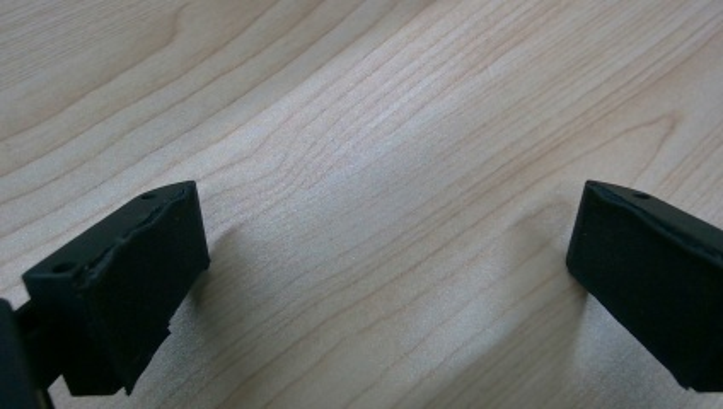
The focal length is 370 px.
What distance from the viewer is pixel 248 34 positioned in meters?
0.125

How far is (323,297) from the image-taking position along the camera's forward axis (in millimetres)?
94

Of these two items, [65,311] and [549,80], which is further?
[549,80]

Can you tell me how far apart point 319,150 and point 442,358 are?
0.065 metres

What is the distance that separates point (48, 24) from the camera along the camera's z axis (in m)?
0.125

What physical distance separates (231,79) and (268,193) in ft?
0.140

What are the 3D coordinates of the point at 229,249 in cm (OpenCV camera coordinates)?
(-3.5, 1.2, 9.8)

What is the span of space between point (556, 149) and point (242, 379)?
106mm

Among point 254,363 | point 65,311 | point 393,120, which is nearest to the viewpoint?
point 65,311

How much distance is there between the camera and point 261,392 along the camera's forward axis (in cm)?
8.5

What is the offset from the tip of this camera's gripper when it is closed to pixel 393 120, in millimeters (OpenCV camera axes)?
(5, -21, 5)

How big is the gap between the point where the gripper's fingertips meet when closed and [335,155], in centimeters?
1.6

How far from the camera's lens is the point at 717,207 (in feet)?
0.339

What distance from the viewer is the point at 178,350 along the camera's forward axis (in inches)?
3.49

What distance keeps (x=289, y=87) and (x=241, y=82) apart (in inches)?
0.61

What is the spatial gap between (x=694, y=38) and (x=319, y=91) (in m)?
0.130

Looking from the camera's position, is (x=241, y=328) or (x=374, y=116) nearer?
(x=241, y=328)

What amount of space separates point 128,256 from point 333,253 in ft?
0.160

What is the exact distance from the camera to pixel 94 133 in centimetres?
11.0

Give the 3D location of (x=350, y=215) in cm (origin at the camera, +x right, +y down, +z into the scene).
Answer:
(-0.3, 0.3, 10.2)

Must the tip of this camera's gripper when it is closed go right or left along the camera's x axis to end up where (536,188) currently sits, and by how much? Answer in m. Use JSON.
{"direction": "right", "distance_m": 0.045}

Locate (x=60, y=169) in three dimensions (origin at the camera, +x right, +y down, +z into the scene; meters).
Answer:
(-0.087, -0.010, 0.106)

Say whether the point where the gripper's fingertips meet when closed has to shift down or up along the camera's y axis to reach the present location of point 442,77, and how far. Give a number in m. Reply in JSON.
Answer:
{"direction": "up", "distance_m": 0.036}

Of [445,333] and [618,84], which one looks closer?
[445,333]

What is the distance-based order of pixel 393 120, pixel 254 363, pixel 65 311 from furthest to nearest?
pixel 393 120, pixel 254 363, pixel 65 311

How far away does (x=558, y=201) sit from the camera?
0.104 meters

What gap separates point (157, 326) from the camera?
2.64 inches
